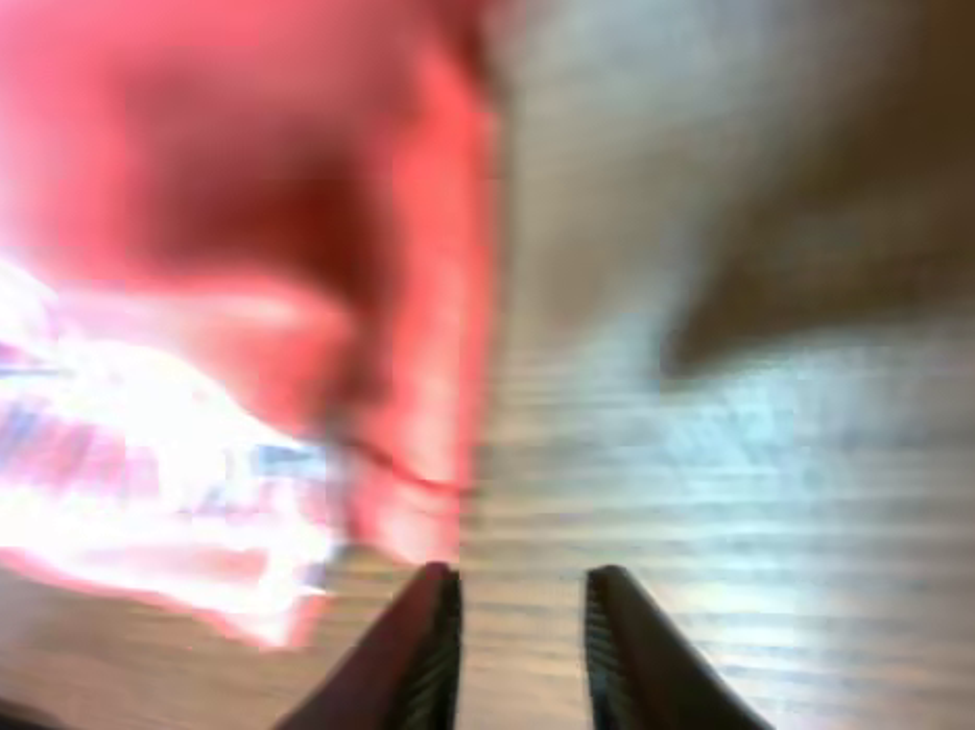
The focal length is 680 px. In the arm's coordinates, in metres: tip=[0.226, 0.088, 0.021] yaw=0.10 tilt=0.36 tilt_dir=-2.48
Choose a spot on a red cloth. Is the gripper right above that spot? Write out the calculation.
Red cloth: pixel (276, 251)
Spot straight below the gripper: (574, 452)
Offset right in the image ≈ -0.049 m
Offset up in the image ≈ 0.034 m
Image right, in the arm's axes = (cos(yaw), sin(yaw)) = (cos(0.10), sin(0.10)) = (0.995, 0.100)
Image up, in the arm's axes = (-sin(yaw), cos(yaw)) = (-0.100, 0.995)
Move = offset right * image right + offset up * image up = -0.049 * (0.995, 0.100) + 0.034 * (-0.100, 0.995) = (-0.052, 0.029) m
Goal = tip + move = (0.226, 0.088) + (-0.052, 0.029) = (0.174, 0.117) m
Length of the move = sqrt((-0.052)^2 + 0.029^2) = 0.060 m
Lined up (within 0.02 m)? 0.060 >= 0.02, so no
